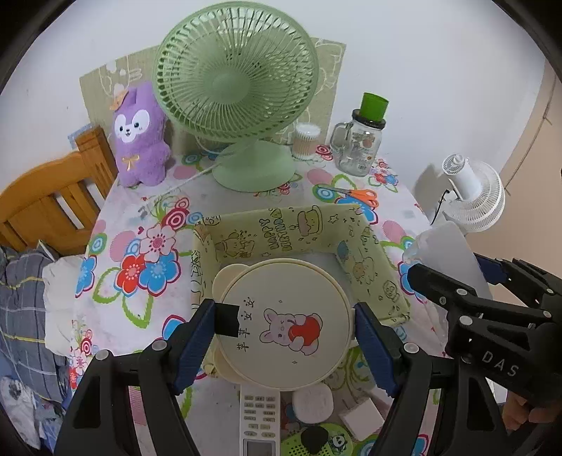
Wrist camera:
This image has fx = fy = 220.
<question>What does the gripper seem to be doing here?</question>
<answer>It seems to be moving a round white object with a cartoon animal on it into or out of the fabric bin.</answer>
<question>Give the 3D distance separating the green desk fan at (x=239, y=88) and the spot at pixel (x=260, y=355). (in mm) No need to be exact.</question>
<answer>~259 millimeters</answer>
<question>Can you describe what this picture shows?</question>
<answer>A black gripper reaches over a table with a flowered cloth, where a fabric bin, a green fan, a purple plush toy, a green-capped glass jar and other small items sit, with a round white object bearing a pink cartoon animal in front of the bin.</answer>
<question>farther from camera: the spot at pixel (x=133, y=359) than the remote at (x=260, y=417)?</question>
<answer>no</answer>
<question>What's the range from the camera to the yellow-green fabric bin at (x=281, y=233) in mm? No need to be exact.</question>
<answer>~262 millimeters</answer>
